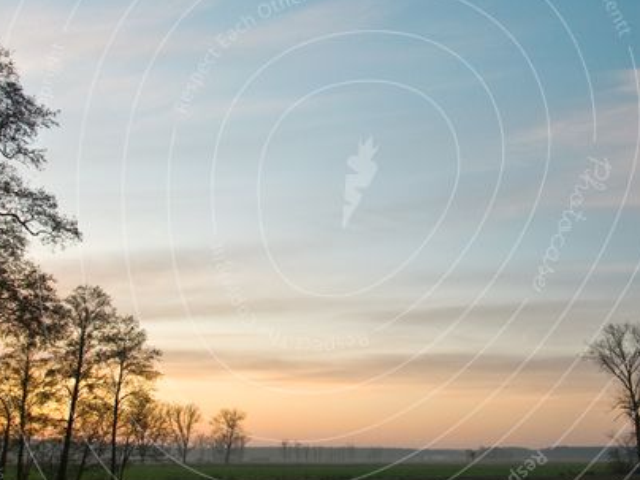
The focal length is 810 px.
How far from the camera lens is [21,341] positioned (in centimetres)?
2769

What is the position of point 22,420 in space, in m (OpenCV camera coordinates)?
(-16.51, 10.05, 46.20)

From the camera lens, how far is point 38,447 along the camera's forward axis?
58198mm

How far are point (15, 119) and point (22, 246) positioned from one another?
152 inches

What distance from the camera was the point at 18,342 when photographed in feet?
89.1

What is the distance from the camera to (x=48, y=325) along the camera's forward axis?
25.9 meters

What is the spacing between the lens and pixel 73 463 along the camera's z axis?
213ft

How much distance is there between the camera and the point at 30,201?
82.3 feet

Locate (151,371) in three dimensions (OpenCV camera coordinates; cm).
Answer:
(-1260, 985, 6166)

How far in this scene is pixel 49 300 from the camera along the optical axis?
25413mm

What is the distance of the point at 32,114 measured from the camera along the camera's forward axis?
25152mm

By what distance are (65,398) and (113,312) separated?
21.8 feet

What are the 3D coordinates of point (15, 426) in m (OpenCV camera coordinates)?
(-18.20, 11.18, 49.65)

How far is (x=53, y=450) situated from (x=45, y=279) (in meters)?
39.7

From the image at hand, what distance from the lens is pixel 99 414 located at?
194ft
